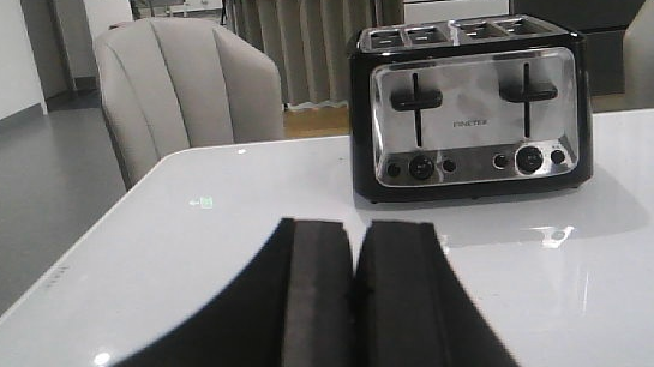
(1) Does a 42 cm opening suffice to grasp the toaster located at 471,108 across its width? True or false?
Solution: True.
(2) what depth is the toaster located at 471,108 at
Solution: 61.8 cm.
